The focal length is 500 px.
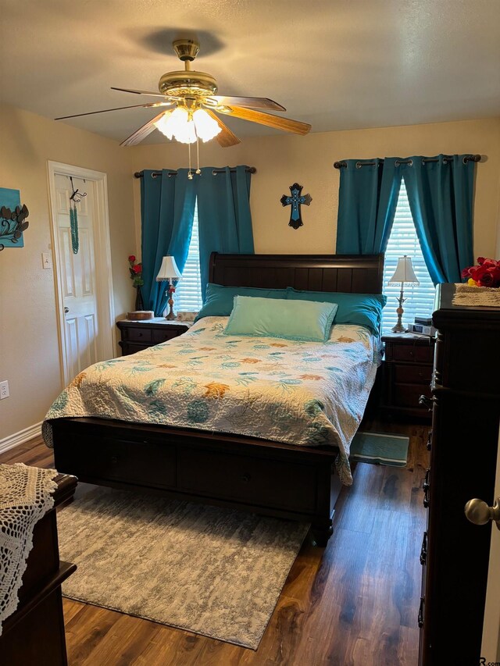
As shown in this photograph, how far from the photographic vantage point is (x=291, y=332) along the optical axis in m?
3.89

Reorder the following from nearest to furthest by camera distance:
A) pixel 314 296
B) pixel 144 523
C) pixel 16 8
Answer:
pixel 16 8 < pixel 144 523 < pixel 314 296

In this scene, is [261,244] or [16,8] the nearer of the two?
[16,8]

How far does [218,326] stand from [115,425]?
5.34 ft

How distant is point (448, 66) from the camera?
2898 millimetres

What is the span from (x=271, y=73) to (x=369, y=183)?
165cm

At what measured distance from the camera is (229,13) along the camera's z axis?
2270 millimetres

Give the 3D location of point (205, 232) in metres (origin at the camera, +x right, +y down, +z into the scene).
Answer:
(-0.44, -0.99, 4.93)

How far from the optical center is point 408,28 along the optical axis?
2.41 meters

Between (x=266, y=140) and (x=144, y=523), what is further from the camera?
(x=266, y=140)

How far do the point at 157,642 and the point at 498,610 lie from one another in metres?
1.48

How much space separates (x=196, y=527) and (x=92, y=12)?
2546mm

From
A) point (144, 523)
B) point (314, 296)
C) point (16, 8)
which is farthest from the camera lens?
point (314, 296)

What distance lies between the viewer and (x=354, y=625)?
6.48ft

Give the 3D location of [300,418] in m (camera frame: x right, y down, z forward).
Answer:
(0.25, 0.42, 2.46)

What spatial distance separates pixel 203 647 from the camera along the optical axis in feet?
6.15

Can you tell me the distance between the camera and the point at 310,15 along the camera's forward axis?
2281mm

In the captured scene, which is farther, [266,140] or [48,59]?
[266,140]

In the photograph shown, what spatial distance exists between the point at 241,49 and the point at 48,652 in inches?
108

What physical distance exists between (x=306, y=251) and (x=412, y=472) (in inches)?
88.7

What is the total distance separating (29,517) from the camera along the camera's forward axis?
880 millimetres

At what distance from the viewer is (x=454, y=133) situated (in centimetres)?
414

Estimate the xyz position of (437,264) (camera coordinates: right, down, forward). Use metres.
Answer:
(1.60, -0.59, 4.27)
